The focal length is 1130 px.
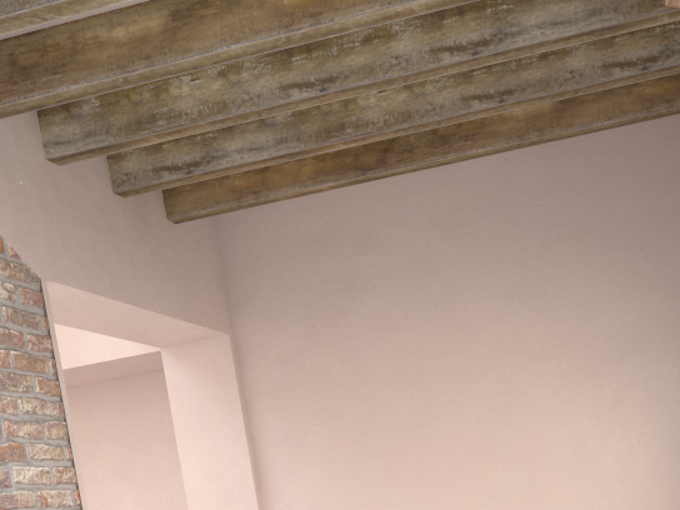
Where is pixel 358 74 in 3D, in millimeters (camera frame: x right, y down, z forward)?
(70, -595, 4318)

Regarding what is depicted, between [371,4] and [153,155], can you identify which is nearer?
[371,4]

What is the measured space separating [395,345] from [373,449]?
1.76 ft

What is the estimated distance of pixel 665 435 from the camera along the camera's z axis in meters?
5.44

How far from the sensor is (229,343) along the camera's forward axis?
6042 mm

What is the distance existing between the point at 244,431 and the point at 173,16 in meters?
2.56

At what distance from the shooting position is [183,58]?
12.8 ft

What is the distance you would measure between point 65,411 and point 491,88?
2043mm

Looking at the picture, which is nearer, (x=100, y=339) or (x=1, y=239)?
(x=1, y=239)

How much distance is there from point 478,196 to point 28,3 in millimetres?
2898

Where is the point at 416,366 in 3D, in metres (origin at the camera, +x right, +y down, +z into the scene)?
(0.38, 0.54, 5.84)

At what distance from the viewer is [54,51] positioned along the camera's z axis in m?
4.03

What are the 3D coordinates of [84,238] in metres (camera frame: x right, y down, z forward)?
(-0.99, -0.05, 4.73)

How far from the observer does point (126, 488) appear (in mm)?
6886

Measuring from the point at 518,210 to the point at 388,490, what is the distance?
1.52 meters

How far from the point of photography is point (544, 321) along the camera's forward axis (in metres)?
5.70

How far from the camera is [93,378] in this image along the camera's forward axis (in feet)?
22.4

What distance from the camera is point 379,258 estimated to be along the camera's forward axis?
598 cm

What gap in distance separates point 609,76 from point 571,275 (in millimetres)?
1316

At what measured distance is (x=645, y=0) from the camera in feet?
13.4

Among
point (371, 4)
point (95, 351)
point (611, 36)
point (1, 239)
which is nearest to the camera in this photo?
point (371, 4)

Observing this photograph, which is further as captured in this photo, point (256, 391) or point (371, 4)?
point (256, 391)

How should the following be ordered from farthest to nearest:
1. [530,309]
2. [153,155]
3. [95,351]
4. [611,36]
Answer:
1. [95,351]
2. [530,309]
3. [153,155]
4. [611,36]
